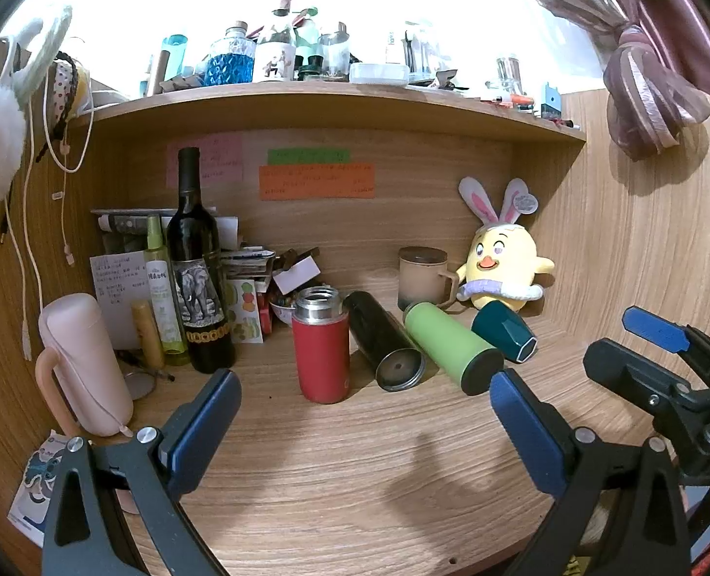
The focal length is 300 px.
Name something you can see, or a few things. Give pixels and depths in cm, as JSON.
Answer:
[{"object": "green flask", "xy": [451, 348], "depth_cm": 34.8}, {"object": "red cup", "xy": [322, 344], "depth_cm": 30.0}, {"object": "counter", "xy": [346, 478], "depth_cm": 23.0}, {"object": "black flask", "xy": [383, 347], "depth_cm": 34.8}, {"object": "teal cup", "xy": [505, 332], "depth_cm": 38.7}]

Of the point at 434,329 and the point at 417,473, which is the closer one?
the point at 417,473

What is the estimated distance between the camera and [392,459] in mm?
252

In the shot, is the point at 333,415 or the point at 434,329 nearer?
the point at 333,415

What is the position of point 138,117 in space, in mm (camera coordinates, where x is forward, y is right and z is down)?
(250, -267, -206)

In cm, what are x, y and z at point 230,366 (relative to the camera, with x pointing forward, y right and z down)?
(39.3, -17.8, 11.1)

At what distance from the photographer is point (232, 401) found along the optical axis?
0.323 ft

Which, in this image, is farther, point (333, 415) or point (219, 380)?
point (333, 415)

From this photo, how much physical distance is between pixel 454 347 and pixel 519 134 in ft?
1.286

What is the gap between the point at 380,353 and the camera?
343 millimetres

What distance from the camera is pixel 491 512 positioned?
0.586ft

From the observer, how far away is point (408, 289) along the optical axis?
53.9cm

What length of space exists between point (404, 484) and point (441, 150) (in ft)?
1.840

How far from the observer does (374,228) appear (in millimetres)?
564

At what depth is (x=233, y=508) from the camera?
0.188 meters

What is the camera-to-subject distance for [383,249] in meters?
0.582

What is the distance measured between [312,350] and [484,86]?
0.539 metres

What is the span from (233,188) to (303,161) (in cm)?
13.4
